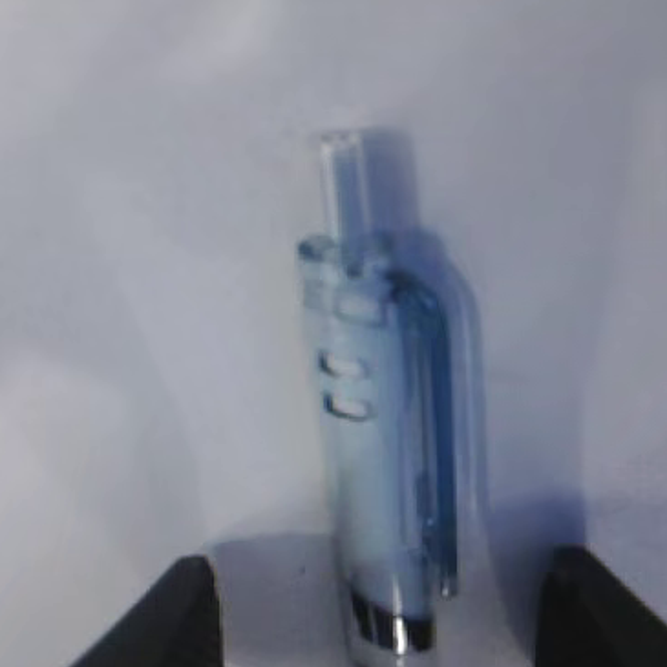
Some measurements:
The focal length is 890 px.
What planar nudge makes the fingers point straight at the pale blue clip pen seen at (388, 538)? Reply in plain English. In the wrist camera view, aligning the jaws with the pale blue clip pen seen at (388, 538) takes a move of 0.002 metres to the right and 0.013 metres up.
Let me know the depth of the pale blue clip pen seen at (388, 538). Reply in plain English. The photo places the pale blue clip pen seen at (388, 538) at a depth of 0.107 metres.
